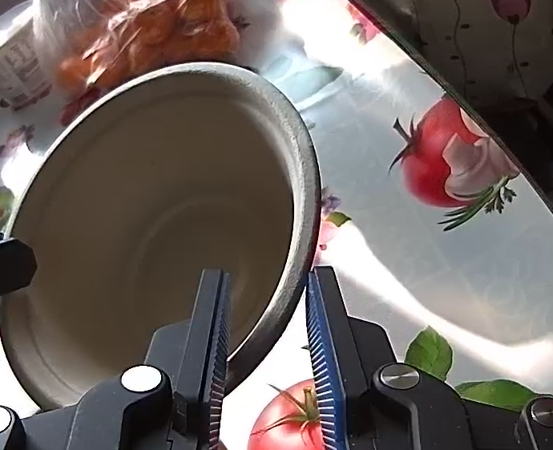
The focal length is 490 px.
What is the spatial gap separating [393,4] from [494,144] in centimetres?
41.4

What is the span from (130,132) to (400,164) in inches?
5.99

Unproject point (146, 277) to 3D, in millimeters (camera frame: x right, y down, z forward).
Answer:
(-52, 22, 193)

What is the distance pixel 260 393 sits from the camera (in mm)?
223

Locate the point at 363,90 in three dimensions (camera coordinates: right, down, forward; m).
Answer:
(0.058, -0.088, 0.313)

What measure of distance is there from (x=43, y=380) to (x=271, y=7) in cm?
38.1

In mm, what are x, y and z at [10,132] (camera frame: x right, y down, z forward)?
(-297, -95, 484)

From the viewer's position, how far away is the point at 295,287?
0.119 meters

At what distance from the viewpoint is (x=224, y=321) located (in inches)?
4.12

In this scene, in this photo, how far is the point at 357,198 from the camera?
0.882 ft

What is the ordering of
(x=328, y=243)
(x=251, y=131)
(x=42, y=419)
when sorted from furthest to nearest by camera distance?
1. (x=328, y=243)
2. (x=251, y=131)
3. (x=42, y=419)

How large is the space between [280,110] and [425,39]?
40.5 centimetres

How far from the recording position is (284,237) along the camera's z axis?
0.170 meters

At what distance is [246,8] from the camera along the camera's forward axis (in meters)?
0.448

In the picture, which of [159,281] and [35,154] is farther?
[35,154]

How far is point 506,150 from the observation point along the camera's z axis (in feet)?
0.772

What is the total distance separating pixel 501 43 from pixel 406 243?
12.53 inches

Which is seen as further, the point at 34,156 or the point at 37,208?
the point at 34,156

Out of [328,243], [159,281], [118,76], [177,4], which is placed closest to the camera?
[159,281]

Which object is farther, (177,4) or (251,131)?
(177,4)

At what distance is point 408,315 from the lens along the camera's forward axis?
0.720ft

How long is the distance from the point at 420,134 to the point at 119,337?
19.4 centimetres

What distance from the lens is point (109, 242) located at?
195mm
